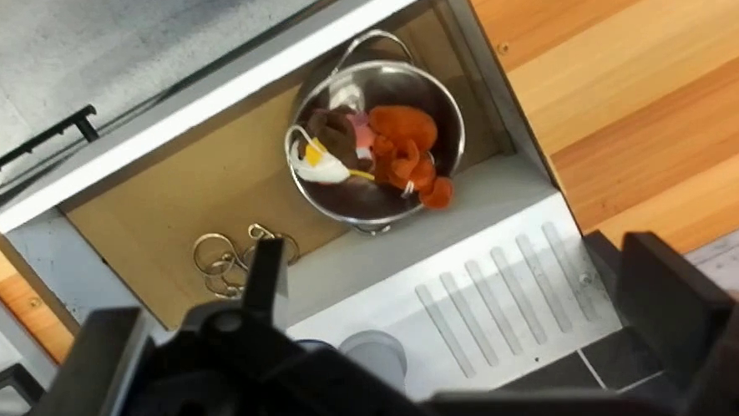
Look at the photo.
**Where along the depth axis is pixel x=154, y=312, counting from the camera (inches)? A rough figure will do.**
Around 19 in

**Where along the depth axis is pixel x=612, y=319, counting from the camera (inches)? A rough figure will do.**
Around 17 in

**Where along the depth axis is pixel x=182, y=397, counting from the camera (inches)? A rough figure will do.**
Around 4 in

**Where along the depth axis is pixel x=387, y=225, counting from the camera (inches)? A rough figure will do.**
Around 18 in

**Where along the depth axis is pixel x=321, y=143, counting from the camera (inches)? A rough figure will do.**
Around 17 in

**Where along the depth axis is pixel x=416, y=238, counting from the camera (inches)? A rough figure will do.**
Around 17 in

